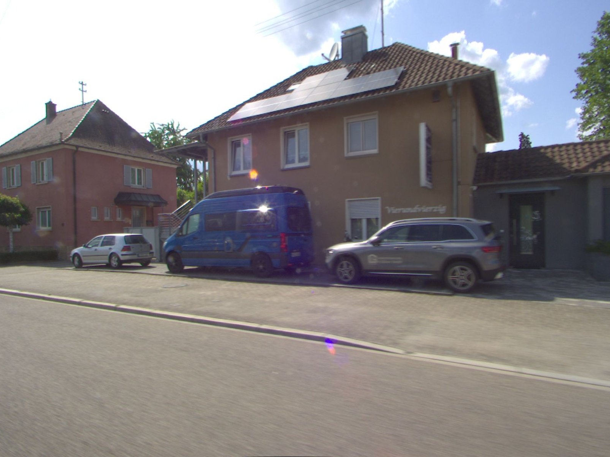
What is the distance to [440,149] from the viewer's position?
11958 millimetres

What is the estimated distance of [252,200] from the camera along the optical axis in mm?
11998

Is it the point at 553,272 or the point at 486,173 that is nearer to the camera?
the point at 553,272

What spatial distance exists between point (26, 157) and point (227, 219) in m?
20.3

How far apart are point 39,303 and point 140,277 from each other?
4.02 m

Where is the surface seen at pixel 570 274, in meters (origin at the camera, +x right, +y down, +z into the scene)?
(7.60, 1.26, 11.11)

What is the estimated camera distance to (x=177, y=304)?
7.93 metres

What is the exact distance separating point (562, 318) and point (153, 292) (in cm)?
892

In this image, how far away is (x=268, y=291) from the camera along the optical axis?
9.36 m

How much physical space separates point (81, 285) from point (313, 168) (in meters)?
8.60

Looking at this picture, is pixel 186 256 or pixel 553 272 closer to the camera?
pixel 553 272

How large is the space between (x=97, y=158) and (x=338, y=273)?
20.5 meters

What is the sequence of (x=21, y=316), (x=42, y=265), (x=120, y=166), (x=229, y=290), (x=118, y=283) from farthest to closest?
(x=120, y=166)
(x=42, y=265)
(x=118, y=283)
(x=229, y=290)
(x=21, y=316)

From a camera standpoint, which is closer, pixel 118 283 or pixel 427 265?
pixel 427 265

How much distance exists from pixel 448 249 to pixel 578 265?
214 inches

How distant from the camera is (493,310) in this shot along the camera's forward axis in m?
7.26

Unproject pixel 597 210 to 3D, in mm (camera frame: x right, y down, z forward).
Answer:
(8059, -462, 10796)

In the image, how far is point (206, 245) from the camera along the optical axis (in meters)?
12.8

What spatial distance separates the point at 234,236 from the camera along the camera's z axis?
12.2m

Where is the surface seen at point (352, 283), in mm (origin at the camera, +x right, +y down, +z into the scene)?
(1265, 1419, 10073)

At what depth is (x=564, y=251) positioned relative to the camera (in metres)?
11.7

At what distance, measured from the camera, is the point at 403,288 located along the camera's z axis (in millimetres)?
9430

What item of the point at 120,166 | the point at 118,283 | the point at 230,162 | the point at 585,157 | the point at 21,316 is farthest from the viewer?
the point at 120,166
